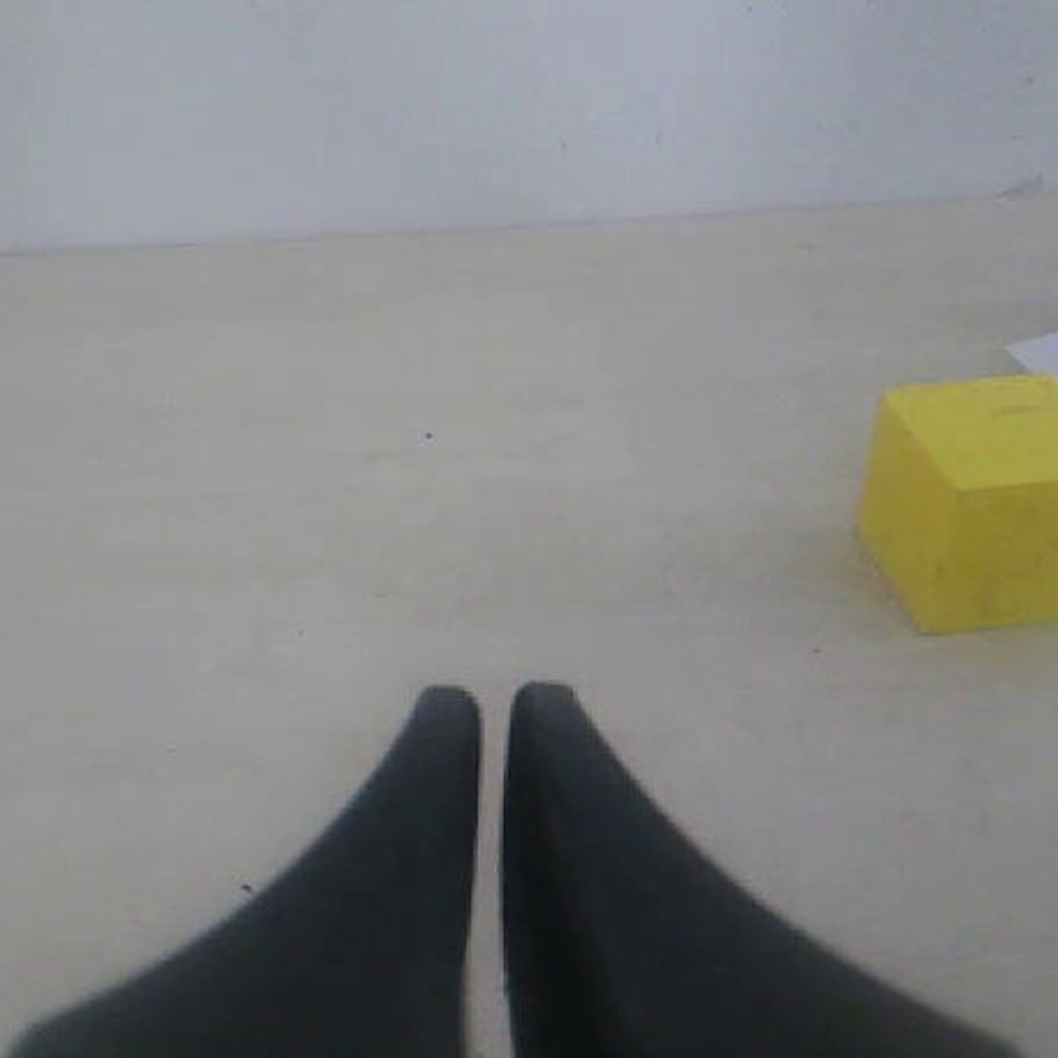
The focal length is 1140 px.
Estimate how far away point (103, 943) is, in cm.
29.9
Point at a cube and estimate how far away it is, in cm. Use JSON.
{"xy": [998, 493], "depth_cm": 35.0}
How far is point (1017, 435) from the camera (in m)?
0.37
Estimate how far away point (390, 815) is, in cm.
8.7
